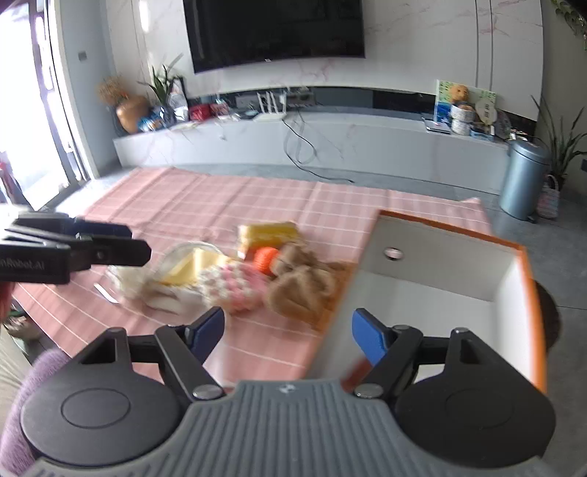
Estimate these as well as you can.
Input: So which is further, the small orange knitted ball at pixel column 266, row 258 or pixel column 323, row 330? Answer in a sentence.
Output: The small orange knitted ball at pixel column 266, row 258 is further.
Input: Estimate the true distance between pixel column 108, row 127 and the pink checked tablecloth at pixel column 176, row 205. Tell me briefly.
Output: Looks like 93.5 in.
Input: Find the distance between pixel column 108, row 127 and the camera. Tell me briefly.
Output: Close to 83.6 in.
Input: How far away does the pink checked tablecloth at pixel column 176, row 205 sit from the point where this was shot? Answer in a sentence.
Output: The camera is 25.9 in from the pink checked tablecloth at pixel column 176, row 205.
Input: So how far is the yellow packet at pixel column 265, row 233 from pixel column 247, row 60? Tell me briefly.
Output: 64.0 in
